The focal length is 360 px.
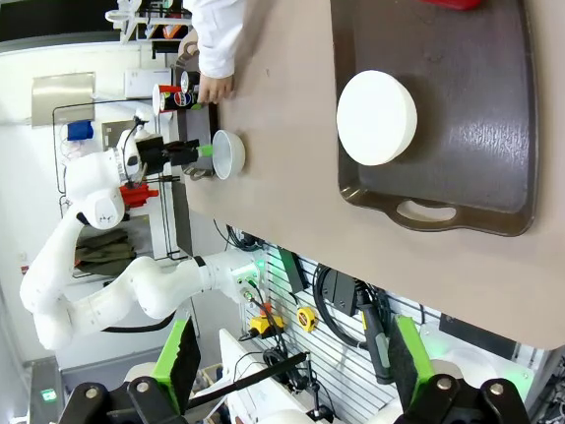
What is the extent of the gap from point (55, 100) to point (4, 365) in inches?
127.43

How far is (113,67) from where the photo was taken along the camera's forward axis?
363.3 cm

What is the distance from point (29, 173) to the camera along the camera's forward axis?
3376 mm

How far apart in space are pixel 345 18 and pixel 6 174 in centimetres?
430.5

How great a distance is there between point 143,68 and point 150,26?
1.080 m

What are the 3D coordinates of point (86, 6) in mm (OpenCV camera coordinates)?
(-2307, -2457, 3265)

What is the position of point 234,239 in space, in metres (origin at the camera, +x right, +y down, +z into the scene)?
(-0.156, 0.089, 1.154)

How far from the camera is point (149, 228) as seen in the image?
157.96 inches

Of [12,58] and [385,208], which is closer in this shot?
[385,208]

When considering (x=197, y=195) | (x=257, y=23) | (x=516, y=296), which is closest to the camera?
(x=516, y=296)

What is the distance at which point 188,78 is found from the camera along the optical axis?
75.9 centimetres

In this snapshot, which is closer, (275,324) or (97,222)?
(97,222)

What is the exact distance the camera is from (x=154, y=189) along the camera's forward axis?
3.954 meters

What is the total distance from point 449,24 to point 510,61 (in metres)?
0.088

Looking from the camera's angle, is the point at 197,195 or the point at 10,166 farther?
the point at 10,166

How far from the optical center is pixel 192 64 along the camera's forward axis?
39.54 inches

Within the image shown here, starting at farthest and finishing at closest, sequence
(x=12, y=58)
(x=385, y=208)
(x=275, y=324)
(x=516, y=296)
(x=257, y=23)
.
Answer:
(x=12, y=58), (x=275, y=324), (x=257, y=23), (x=385, y=208), (x=516, y=296)

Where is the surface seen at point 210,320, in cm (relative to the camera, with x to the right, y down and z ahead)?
(-86.6, 128.6, 406.3)

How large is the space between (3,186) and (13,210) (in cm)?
30.8

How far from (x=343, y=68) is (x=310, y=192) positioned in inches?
8.87

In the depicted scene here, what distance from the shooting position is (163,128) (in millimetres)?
3948

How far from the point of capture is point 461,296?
1.278ft

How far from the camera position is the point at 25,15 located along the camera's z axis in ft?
9.573
